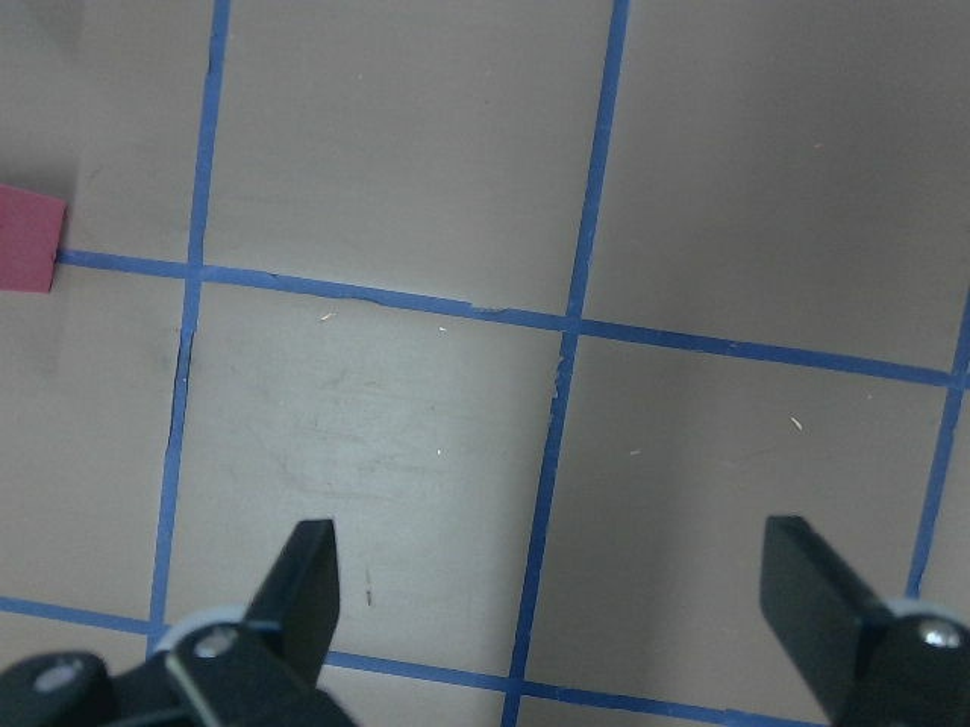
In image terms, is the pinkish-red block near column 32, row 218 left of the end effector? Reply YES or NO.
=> YES
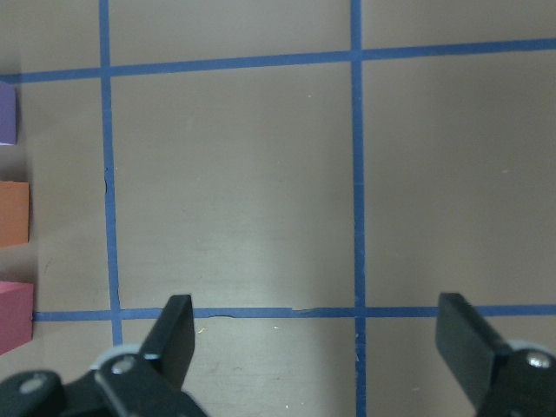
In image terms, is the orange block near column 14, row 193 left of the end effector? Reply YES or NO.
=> YES
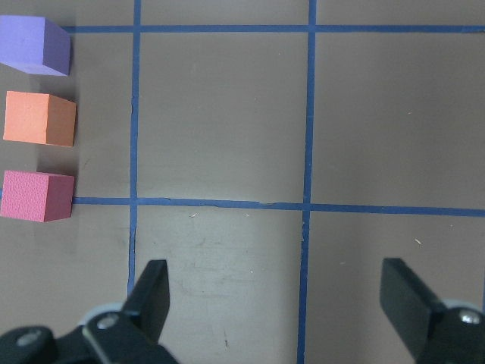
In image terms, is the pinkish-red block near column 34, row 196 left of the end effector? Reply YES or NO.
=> YES
